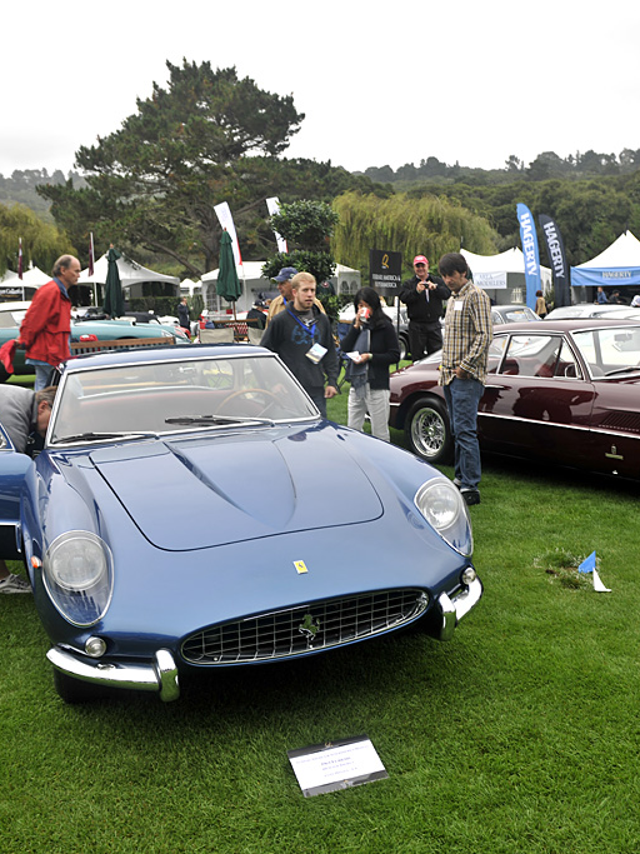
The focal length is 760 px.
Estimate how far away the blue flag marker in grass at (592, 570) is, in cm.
461.7
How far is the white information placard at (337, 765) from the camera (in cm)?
277.3
